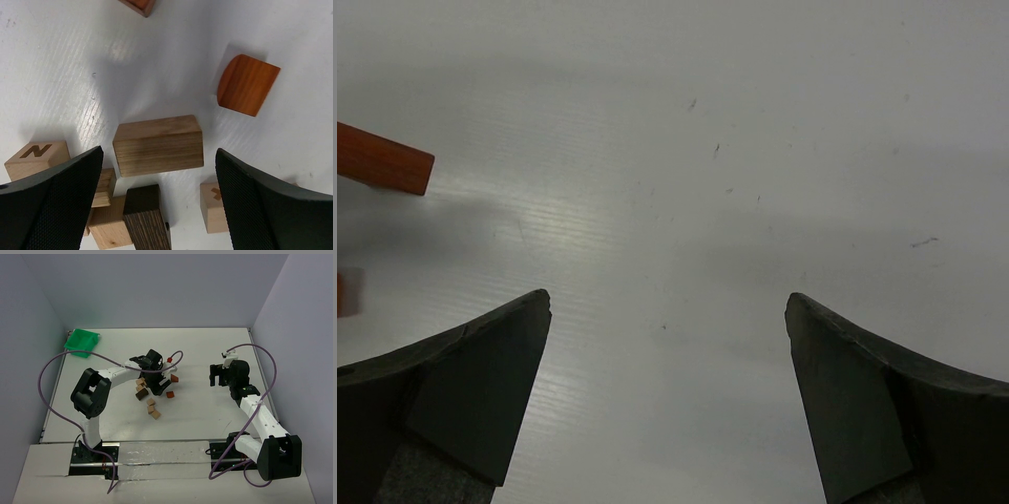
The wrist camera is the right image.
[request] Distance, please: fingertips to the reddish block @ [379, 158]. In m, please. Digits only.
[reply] 0.230
